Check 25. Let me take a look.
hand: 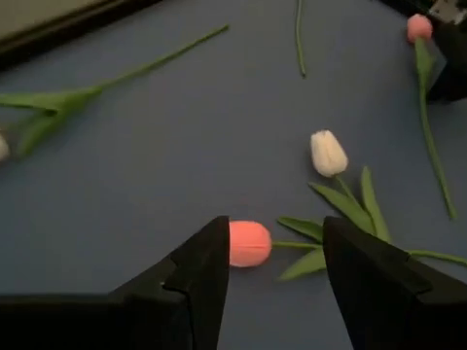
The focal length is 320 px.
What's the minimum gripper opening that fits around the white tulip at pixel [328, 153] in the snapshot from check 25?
3.2 cm
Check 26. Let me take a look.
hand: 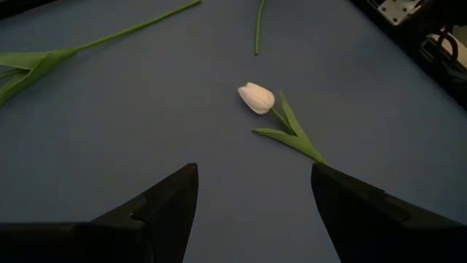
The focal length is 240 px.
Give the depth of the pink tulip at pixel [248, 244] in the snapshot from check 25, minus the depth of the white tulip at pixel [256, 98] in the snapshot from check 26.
-6.4 cm
